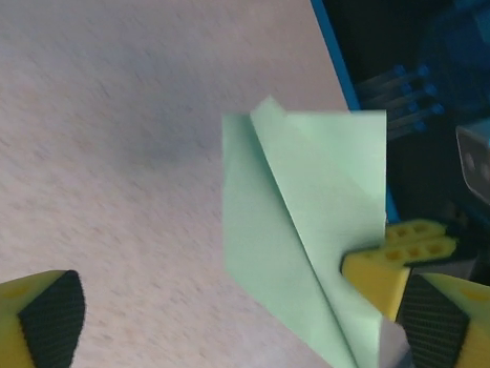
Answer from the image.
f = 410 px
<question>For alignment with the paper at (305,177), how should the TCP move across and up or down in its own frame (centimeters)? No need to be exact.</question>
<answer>right 4, then down 5</answer>
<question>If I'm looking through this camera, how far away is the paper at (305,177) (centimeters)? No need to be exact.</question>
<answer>24</answer>
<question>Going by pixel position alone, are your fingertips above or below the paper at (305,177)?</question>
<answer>below</answer>
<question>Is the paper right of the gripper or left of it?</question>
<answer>right</answer>
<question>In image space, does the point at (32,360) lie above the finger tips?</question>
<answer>no</answer>
